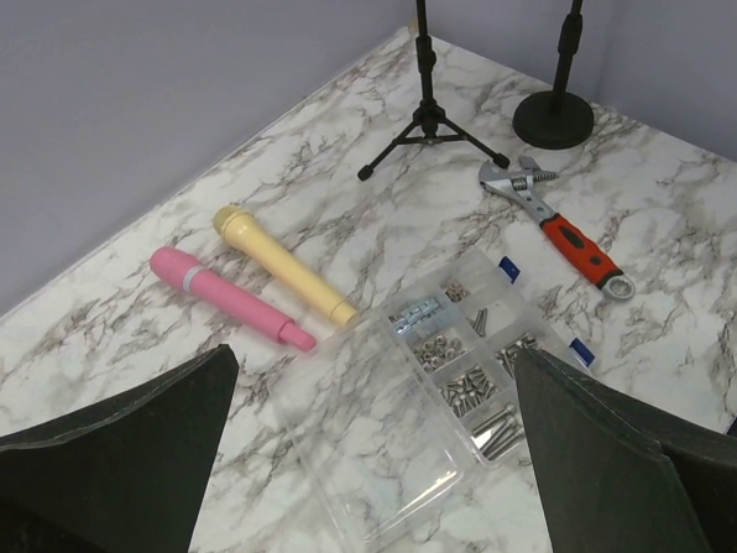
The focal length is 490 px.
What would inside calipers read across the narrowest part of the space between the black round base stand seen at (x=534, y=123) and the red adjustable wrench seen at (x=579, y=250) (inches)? 1 inch
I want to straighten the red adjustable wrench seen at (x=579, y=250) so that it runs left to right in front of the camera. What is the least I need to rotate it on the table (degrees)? 58 degrees
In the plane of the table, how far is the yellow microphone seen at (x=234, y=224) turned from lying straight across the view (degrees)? 46 degrees
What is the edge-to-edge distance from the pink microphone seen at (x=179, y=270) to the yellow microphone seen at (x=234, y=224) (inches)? 1 inch
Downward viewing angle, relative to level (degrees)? 55 degrees
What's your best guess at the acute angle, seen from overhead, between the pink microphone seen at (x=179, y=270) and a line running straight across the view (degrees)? 30 degrees
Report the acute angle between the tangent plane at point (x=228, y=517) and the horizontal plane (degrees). 0 degrees
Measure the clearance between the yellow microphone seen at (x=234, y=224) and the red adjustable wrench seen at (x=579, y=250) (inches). 9 inches
